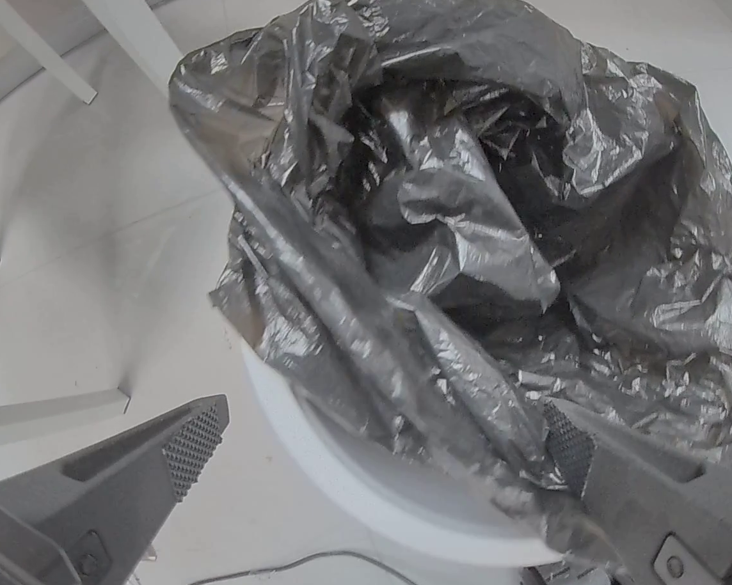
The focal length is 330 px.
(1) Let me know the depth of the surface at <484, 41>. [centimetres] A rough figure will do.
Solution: 9 centimetres.
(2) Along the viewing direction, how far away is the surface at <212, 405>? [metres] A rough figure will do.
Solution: 0.09 metres.
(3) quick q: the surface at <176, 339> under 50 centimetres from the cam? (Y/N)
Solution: Y.
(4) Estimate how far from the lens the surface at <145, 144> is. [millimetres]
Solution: 391 millimetres.
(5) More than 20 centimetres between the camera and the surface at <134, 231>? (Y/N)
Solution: Y.
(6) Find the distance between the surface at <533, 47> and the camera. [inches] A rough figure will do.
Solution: 4 inches.
